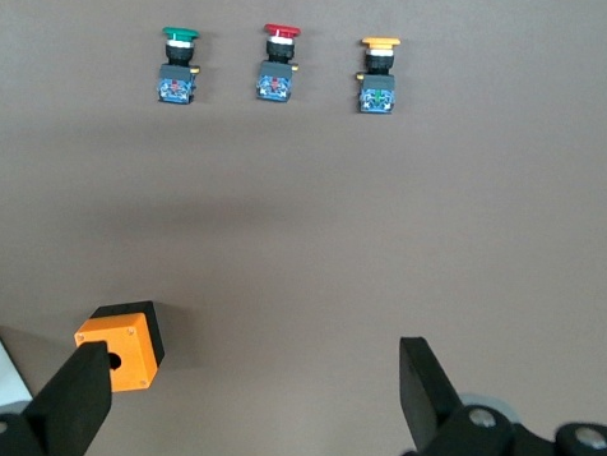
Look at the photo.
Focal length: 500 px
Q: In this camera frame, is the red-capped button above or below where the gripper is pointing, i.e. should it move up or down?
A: Up
